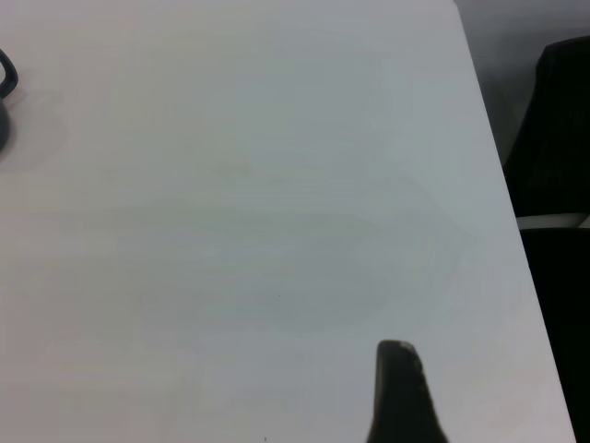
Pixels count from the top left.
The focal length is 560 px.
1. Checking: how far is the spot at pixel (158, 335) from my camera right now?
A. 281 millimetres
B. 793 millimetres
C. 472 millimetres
C. 472 millimetres
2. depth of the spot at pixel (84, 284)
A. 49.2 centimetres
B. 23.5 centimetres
A. 49.2 centimetres
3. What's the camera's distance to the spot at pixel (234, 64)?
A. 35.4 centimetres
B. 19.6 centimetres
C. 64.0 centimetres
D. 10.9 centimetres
C. 64.0 centimetres
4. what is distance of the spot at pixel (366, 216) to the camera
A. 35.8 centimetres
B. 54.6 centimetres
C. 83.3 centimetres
B. 54.6 centimetres
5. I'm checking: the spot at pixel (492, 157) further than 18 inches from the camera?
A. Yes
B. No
A. Yes
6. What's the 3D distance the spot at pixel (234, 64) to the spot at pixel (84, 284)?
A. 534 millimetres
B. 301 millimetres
B. 301 millimetres
